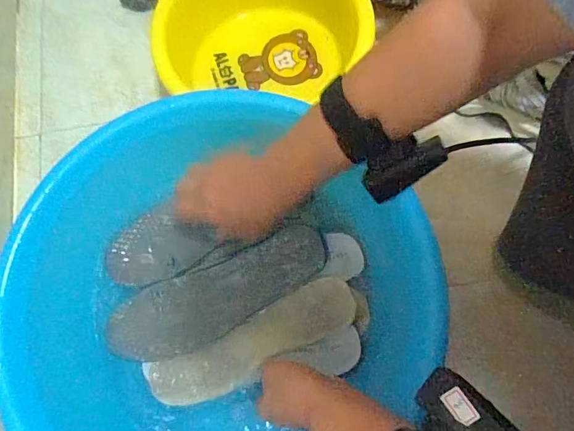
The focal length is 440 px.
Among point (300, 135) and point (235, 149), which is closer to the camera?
point (300, 135)

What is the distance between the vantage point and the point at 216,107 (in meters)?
0.474

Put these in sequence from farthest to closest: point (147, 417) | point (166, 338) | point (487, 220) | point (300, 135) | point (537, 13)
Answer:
1. point (487, 220)
2. point (166, 338)
3. point (147, 417)
4. point (300, 135)
5. point (537, 13)

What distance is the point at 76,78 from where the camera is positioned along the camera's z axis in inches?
25.84

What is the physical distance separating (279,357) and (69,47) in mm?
558

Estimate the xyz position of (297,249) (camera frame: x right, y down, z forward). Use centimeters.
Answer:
(1.3, 4.1, 52.2)

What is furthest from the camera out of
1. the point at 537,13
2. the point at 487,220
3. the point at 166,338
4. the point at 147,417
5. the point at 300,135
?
the point at 487,220

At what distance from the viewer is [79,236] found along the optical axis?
49.1cm

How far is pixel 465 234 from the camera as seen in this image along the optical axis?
22.10 inches

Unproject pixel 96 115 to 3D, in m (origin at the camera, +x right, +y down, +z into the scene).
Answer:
(-0.277, -0.146, 0.636)

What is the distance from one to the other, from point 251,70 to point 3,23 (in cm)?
37.9

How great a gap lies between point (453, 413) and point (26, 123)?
2.137 feet

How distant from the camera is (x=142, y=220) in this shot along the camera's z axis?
52.7 centimetres

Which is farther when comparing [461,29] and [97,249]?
[97,249]

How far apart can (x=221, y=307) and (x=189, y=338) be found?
0.160 feet

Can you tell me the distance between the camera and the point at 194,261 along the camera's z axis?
51.8 centimetres

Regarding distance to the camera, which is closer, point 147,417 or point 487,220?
point 147,417

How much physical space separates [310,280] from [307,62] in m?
0.322

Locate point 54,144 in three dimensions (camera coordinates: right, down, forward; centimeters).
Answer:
(-33.0, -10.1, 61.9)

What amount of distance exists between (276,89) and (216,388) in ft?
1.335

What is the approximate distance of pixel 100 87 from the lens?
2.130 ft

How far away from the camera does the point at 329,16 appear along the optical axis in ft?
2.093

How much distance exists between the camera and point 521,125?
1.836 ft
